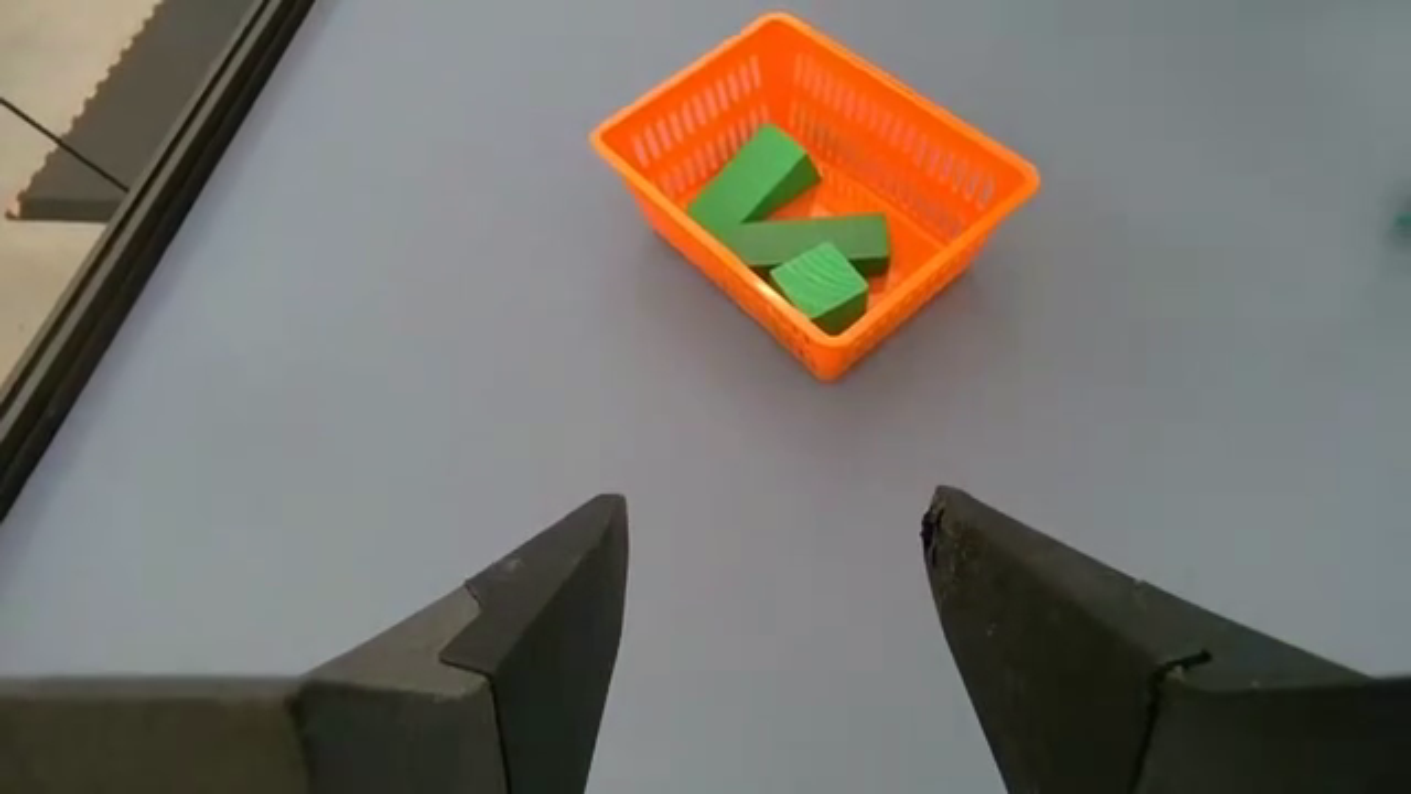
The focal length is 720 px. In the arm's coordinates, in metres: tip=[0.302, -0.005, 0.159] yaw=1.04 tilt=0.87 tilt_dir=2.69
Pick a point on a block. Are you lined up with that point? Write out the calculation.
Block: at (766, 175)
Where the gripper would land, going straight down: (785, 689)
Offset right in the image: about 0.002 m
Offset up in the image: about 0.219 m
Image right, in the arm's axes = (cos(yaw), sin(yaw)) = (cos(1.04), sin(1.04)) = (0.506, 0.862)
Image up, in the arm's axes = (-sin(yaw), cos(yaw)) = (-0.862, 0.506)
Move = offset right * image right + offset up * image up = 0.002 * (0.506, 0.862) + 0.219 * (-0.862, 0.506) = (-0.188, 0.113) m
Target = tip + move = (0.302, -0.005) + (-0.188, 0.113) = (0.114, 0.108) m
Distance to move = sqrt((-0.188)^2 + 0.113^2) = 0.219 m
Lined up (within 0.02 m)? 0.219 >= 0.02, so no
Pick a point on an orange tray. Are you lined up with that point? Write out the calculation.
Orange tray: at (913, 166)
Where the gripper would land, going straight down: (785, 689)
Offset right in the image: about 0.067 m
Offset up in the image: about 0.206 m
Image right, in the arm's axes = (cos(yaw), sin(yaw)) = (cos(1.04), sin(1.04)) = (0.506, 0.862)
Image up, in the arm's axes = (-sin(yaw), cos(yaw)) = (-0.862, 0.506)
Move = offset right * image right + offset up * image up = 0.067 * (0.506, 0.862) + 0.206 * (-0.862, 0.506) = (-0.144, 0.162) m
Target = tip + move = (0.302, -0.005) + (-0.144, 0.162) = (0.158, 0.157) m
Distance to move = sqrt((-0.144)^2 + 0.162^2) = 0.217 m
Lined up (within 0.02 m)? 0.217 >= 0.02, so no
